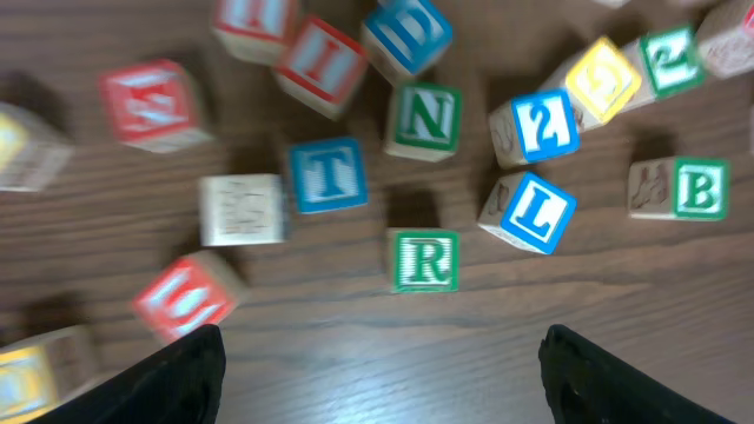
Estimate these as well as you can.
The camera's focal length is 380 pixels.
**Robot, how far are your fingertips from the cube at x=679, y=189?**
18.2 centimetres

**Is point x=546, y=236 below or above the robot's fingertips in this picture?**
above

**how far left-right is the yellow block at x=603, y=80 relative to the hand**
10.9 centimetres to the right

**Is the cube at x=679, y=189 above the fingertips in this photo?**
yes

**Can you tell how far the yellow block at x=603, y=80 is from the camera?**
18.3 centimetres

